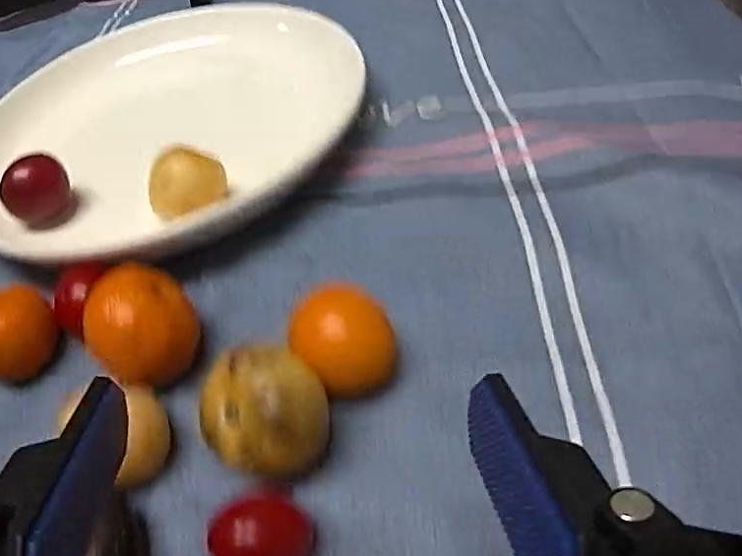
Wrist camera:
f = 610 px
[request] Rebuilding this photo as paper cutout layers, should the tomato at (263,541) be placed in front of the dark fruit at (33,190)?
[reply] yes
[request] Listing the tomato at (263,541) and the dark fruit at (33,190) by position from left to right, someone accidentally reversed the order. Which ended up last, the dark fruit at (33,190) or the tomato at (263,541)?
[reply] the dark fruit
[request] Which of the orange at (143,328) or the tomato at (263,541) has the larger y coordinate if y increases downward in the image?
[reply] the tomato
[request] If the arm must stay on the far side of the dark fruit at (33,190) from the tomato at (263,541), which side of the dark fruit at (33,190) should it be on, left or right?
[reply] left
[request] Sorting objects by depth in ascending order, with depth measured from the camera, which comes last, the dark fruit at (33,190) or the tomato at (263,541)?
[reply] the dark fruit
